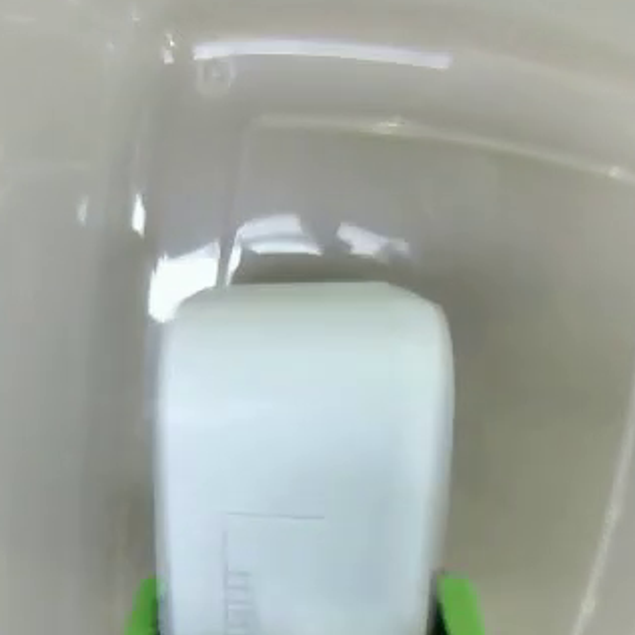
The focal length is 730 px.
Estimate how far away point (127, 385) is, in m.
0.19
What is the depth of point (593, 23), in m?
0.15
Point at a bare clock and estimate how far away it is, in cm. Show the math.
Pixel: (299, 509)
Endpoints: (157, 570), (431, 570)
Size in pixels = 431 - 157 = 274 px
True size ≈ 4.9 cm
Distance = focal length · true size / size in pixels = 730 · 4.9 / 274 = 13.1 cm
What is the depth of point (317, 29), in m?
0.16
